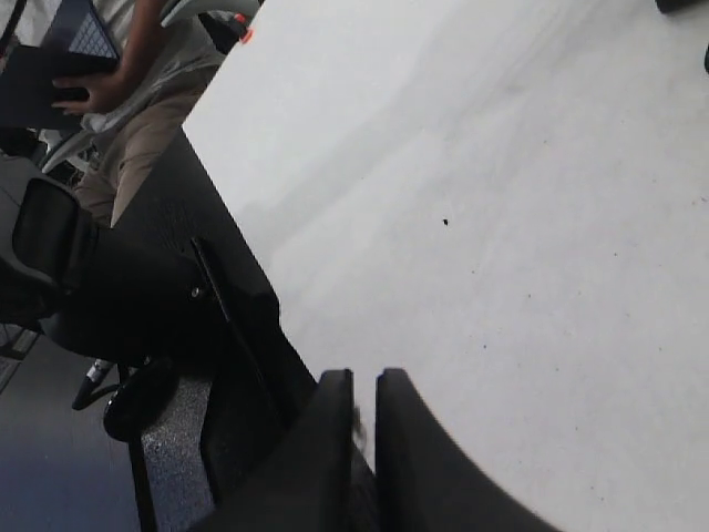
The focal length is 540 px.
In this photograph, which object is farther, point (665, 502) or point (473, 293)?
point (473, 293)

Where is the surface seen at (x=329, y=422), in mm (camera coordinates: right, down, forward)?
(-7, 30, 91)

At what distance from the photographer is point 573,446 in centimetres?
20.9

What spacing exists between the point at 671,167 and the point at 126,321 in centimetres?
35.4

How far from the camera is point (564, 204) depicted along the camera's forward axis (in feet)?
0.821

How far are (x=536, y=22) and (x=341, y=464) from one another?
0.933 ft

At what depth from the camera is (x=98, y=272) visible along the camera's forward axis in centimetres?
37.7

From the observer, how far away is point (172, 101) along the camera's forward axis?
1154 millimetres

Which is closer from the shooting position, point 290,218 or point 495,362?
point 495,362

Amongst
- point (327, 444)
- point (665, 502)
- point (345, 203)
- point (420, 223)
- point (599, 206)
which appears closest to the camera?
point (327, 444)

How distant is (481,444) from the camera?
0.768ft

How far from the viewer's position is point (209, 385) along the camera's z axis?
374 mm

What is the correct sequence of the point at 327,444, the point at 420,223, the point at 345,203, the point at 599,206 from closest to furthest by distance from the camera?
the point at 327,444, the point at 599,206, the point at 420,223, the point at 345,203

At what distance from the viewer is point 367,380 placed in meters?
0.291

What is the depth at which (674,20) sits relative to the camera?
0.247m

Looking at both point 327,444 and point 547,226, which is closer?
point 327,444

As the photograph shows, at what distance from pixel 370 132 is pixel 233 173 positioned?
17.0cm

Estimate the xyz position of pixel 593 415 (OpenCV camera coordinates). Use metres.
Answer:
(0.085, 0.066, 0.208)

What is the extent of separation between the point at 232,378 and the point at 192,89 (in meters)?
0.950

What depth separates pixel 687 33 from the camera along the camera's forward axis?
240 mm

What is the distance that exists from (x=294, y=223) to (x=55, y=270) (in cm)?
15.4

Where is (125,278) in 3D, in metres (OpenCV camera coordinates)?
(-0.174, 0.027, 0.391)

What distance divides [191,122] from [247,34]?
11.3cm
